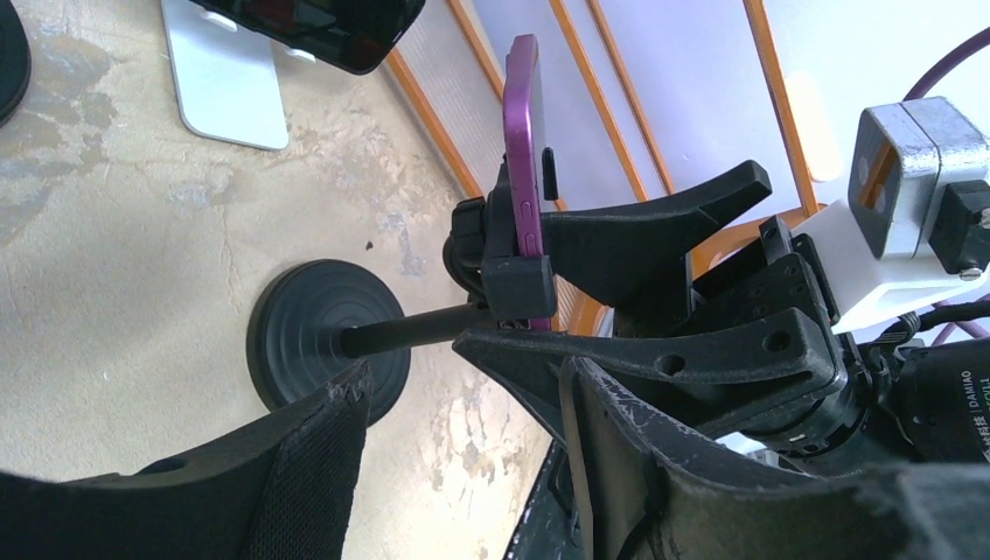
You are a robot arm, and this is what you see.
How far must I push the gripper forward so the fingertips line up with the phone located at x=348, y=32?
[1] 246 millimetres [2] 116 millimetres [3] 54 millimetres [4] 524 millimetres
[1] 246 millimetres
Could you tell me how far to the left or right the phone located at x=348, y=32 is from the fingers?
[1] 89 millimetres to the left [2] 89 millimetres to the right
[1] 89 millimetres to the left
